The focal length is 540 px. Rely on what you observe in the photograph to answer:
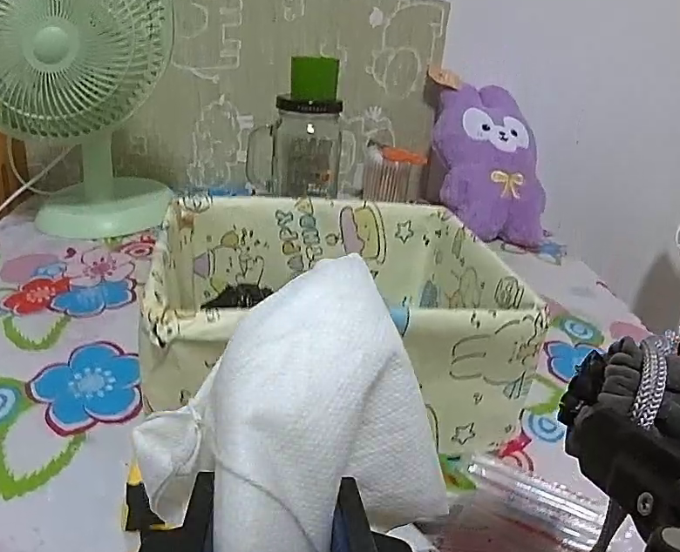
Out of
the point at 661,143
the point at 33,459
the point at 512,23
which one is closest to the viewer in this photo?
the point at 33,459

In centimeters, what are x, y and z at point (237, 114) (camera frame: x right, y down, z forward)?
(-12.8, -21.4, 67.1)

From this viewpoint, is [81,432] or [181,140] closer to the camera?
[81,432]

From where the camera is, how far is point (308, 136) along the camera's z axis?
0.56 metres

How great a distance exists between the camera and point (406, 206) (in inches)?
14.74

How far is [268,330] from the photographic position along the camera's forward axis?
112mm

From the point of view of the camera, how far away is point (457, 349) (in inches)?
9.64

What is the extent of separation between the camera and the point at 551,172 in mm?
756

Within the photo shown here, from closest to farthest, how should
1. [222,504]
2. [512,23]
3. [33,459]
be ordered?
[222,504] < [33,459] < [512,23]

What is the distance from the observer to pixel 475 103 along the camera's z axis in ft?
2.12

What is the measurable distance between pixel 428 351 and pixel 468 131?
453 millimetres

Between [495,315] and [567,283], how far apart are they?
34.5 centimetres

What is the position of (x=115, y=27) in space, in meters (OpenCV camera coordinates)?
(-0.187, -0.227, 0.409)

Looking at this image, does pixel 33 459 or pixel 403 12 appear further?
pixel 403 12

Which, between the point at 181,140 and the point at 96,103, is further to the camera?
the point at 181,140

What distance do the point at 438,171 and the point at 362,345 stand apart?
0.60 m

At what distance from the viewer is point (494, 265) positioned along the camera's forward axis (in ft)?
1.00

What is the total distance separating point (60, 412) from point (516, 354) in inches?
10.21

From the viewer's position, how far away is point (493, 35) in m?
0.66

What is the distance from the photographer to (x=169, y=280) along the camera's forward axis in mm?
267

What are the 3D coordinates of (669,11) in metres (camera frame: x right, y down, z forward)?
(0.530, -0.433, 0.657)

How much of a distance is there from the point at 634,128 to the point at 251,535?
2.830 ft

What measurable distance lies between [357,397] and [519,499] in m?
0.21
